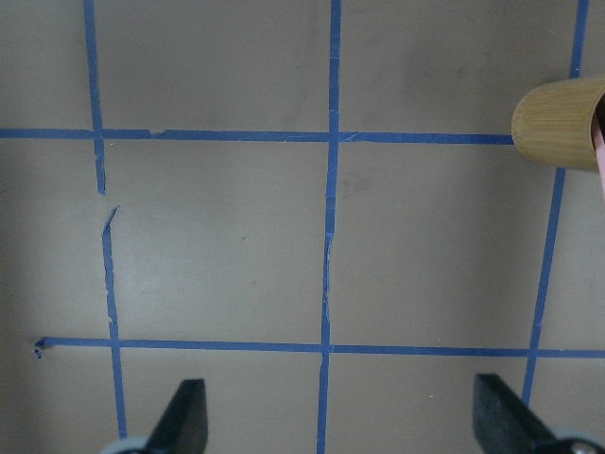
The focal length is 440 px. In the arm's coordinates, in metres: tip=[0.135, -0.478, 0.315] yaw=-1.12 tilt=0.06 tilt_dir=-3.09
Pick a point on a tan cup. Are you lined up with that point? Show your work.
Tan cup: pixel (553, 115)
Going straight down, the gripper lands at: (322, 232)
Offset right in the image ≈ 0.195 m
Offset up in the image ≈ 0.112 m
Image right, in the arm's axes = (cos(yaw), sin(yaw)) = (cos(-1.12), sin(-1.12)) = (0.436, -0.900)
Image up, in the arm's axes = (-sin(yaw), cos(yaw)) = (0.900, 0.436)
Move = offset right × image right + offset up × image up = 0.195 × (0.436, -0.900) + 0.112 × (0.900, 0.436) = (0.186, -0.127) m
Goal = tip + move = (0.135, -0.478) + (0.186, -0.127) = (0.321, -0.605) m
Length of the move = √(0.186² + (-0.127)²) = 0.225 m
Lined up (within 0.02 m)? 0.225 ≥ 0.02, so no
